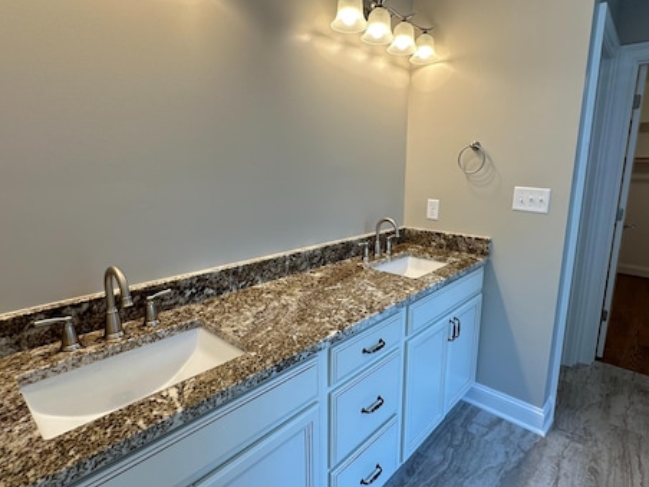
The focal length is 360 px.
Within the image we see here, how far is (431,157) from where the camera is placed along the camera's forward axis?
83.7 inches

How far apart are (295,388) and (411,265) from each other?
128 centimetres

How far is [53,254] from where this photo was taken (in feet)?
3.53

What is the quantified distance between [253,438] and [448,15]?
7.20 ft

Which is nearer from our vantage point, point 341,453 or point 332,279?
point 341,453

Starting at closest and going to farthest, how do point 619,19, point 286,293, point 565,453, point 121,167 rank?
1. point 121,167
2. point 286,293
3. point 565,453
4. point 619,19

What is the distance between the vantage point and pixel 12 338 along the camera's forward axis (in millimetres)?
1027

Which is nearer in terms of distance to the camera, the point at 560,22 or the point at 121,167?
the point at 121,167

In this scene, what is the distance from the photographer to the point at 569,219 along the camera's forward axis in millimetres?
1689

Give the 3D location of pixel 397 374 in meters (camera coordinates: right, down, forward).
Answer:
(0.30, 0.52, 1.46)

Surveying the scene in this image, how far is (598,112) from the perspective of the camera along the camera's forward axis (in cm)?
214

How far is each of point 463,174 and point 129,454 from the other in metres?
1.90

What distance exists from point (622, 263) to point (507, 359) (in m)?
3.72

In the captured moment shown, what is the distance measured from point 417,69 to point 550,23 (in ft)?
2.30

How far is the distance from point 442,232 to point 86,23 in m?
1.85

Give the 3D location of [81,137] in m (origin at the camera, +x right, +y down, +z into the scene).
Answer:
(-0.69, -0.31, 1.08)

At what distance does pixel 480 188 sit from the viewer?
1960 millimetres

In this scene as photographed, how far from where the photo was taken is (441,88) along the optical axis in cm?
202

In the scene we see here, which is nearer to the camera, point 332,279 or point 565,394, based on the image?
point 332,279

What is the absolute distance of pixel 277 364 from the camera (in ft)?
3.13

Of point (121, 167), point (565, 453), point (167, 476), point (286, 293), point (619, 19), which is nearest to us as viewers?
point (167, 476)

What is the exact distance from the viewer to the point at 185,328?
1.21 meters

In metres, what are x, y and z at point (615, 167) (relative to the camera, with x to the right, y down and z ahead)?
(1.86, -0.49, 2.20)
